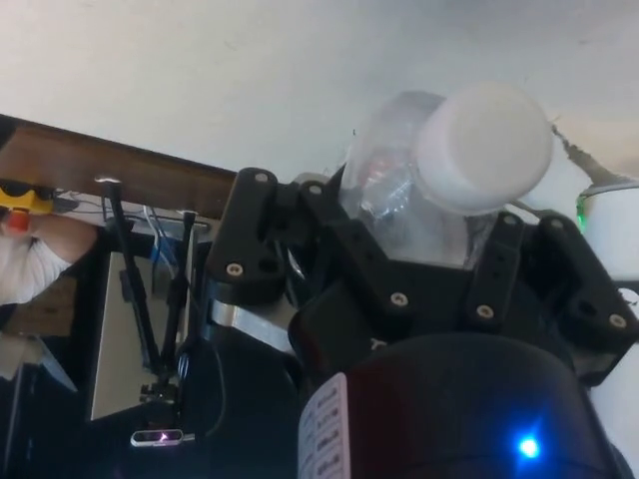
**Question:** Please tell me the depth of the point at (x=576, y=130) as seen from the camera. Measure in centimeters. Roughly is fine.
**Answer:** 45 cm

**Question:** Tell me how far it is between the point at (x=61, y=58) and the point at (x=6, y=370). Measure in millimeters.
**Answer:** 3308 mm

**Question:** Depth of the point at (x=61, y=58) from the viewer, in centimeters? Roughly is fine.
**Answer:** 43 cm

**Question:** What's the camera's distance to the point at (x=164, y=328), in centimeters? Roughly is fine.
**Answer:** 142 cm

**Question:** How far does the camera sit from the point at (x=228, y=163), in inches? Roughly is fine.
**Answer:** 27 in

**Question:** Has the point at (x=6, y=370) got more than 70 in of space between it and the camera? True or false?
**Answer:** true

